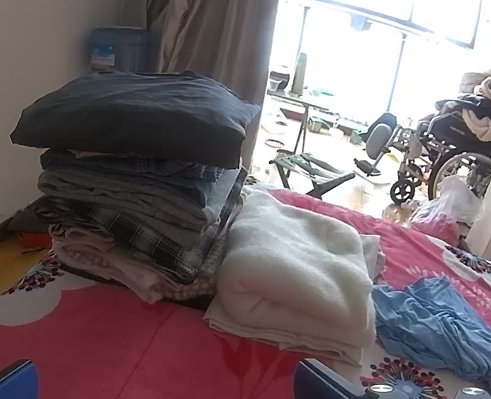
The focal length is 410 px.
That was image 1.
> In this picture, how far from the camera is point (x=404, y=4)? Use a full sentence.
Point (x=404, y=4) sits 2.80 metres from the camera.
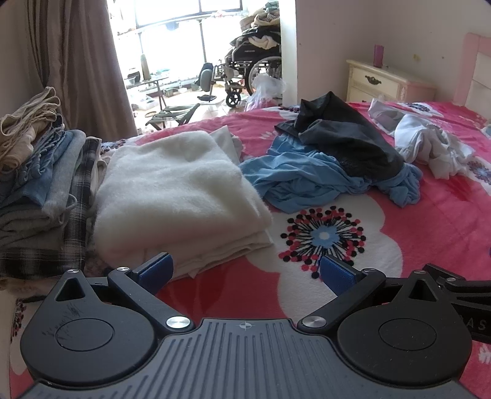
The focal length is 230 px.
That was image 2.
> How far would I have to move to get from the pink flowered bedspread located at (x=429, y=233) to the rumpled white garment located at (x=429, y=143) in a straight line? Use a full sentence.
As the crow flies, the pink flowered bedspread located at (x=429, y=233) to the rumpled white garment located at (x=429, y=143) is 0.26 metres.
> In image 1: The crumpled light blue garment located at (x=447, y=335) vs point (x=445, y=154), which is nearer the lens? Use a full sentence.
Between the crumpled light blue garment located at (x=447, y=335) and point (x=445, y=154), the lens is nearest to the crumpled light blue garment located at (x=447, y=335).
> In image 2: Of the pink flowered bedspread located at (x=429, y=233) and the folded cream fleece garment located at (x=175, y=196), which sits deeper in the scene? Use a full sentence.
Given the pink flowered bedspread located at (x=429, y=233) and the folded cream fleece garment located at (x=175, y=196), the farther one from the lens is the pink flowered bedspread.
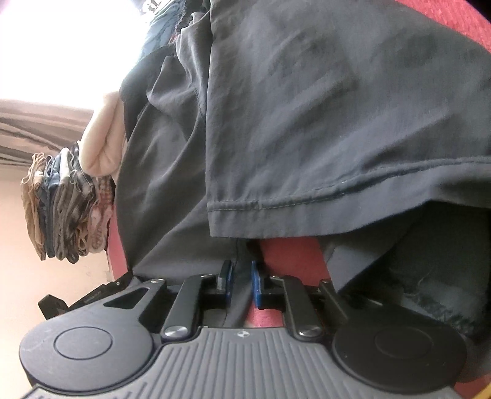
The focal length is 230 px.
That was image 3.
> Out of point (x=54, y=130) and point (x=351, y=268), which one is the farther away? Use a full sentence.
Between point (x=351, y=268) and point (x=54, y=130), the one that lies farther from the camera is point (x=54, y=130).
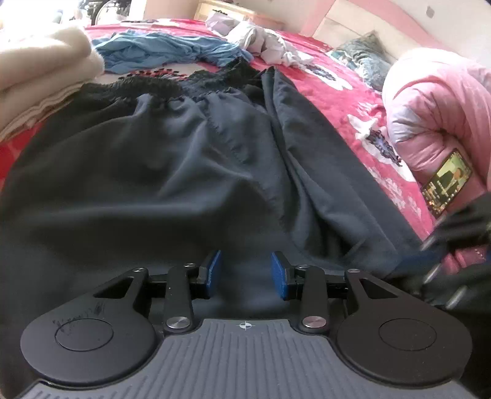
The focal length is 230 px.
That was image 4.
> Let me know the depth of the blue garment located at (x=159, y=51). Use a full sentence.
The camera's distance to the blue garment located at (x=159, y=51) comes out to 0.32 metres.
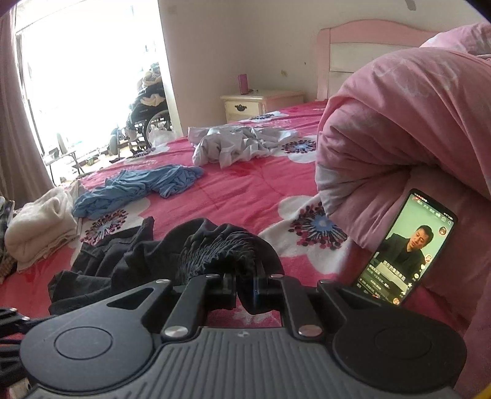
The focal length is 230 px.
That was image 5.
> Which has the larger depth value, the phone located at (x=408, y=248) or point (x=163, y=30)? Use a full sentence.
Checking the phone located at (x=408, y=248) against point (x=163, y=30), the farther from the camera turns out to be point (x=163, y=30).
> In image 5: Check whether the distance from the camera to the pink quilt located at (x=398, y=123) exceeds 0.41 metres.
No.
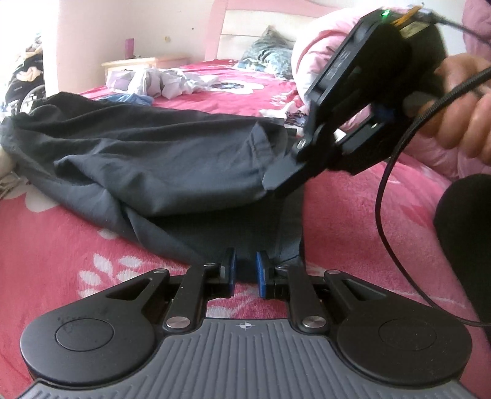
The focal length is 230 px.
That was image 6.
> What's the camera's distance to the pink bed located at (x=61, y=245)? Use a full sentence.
In this image, the depth of the pink bed located at (x=61, y=245) is roughly 0.15 metres.
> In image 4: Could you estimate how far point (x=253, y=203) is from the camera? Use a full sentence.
From the lens, point (x=253, y=203) is about 0.19 metres away.
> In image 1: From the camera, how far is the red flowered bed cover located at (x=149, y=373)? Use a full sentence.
The camera's distance to the red flowered bed cover located at (x=149, y=373) comes out to 0.60 metres.
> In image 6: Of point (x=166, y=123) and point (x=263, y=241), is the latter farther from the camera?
No.
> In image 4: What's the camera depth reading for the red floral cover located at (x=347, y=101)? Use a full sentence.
In camera coordinates, the red floral cover located at (x=347, y=101) has a depth of 0.54 metres.
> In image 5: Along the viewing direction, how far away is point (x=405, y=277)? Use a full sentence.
The depth of point (x=405, y=277) is 0.21 metres.
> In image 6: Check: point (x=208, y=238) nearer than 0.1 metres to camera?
No.
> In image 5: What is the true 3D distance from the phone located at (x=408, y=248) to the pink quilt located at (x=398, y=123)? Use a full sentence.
In the real scene, the phone located at (x=408, y=248) and the pink quilt located at (x=398, y=123) are separated by 0.14 metres, point to point.
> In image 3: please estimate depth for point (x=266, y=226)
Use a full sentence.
From the look of it, point (x=266, y=226) is 0.11 metres from the camera.
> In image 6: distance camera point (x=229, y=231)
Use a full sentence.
From the lens, point (x=229, y=231) is about 0.18 metres away.
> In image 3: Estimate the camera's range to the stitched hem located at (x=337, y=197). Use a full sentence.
The camera is separated from the stitched hem located at (x=337, y=197) by 0.08 metres.
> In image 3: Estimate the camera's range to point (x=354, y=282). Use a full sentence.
Looking through the camera, point (x=354, y=282) is about 0.08 metres away.
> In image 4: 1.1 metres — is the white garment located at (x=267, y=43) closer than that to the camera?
Yes.
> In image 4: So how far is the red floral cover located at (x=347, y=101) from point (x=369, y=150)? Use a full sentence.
A string stretched from the red floral cover located at (x=347, y=101) to point (x=369, y=150) would measure 0.24 metres.
